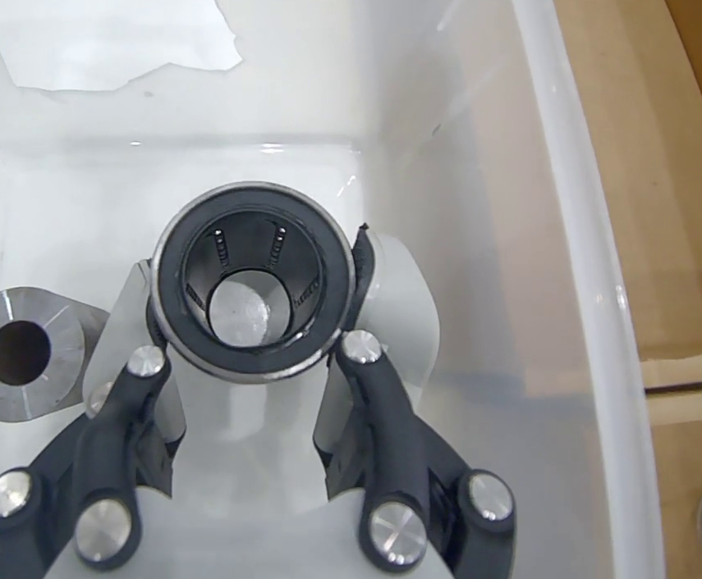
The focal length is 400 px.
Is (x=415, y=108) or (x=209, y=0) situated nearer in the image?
(x=209, y=0)

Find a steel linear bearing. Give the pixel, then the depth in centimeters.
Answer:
(323, 305), 10.1 centimeters

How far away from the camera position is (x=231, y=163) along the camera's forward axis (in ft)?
0.56

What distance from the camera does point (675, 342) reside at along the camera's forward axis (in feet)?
0.70

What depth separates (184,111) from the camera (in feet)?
0.47

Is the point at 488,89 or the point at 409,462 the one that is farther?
the point at 488,89

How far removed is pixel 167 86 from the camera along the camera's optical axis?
0.13m

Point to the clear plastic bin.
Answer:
(544,170)

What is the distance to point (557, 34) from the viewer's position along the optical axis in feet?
0.32

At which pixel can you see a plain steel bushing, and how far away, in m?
(44, 370), 0.095 m

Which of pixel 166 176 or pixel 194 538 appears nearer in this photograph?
pixel 194 538

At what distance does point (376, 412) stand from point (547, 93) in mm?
80

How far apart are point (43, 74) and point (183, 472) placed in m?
0.16

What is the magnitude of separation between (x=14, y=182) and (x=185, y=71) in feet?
0.31

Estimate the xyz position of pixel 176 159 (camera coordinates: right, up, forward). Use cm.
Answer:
(-7.8, 5.9, 16.3)

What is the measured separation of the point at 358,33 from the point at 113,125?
4.14 inches

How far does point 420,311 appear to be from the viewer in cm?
10.5

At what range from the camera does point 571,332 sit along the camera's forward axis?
0.09 m

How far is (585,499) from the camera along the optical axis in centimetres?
8.7

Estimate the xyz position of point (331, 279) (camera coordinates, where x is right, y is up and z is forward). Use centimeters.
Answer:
(-0.6, 0.3, 10.3)
